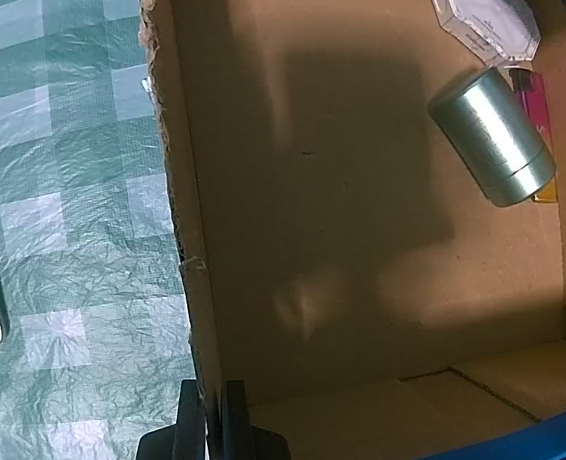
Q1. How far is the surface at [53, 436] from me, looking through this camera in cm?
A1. 19.9 centimetres

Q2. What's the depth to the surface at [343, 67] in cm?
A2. 22.5 centimetres

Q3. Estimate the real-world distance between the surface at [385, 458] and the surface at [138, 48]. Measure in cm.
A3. 21.8 centimetres

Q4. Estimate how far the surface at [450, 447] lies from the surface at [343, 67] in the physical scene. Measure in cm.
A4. 18.4 centimetres

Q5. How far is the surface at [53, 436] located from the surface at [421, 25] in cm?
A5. 30.7 centimetres

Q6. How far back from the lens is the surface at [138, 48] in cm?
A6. 21.1 centimetres

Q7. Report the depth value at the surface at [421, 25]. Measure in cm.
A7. 23.3 centimetres

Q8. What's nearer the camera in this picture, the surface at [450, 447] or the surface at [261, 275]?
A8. The surface at [450, 447]

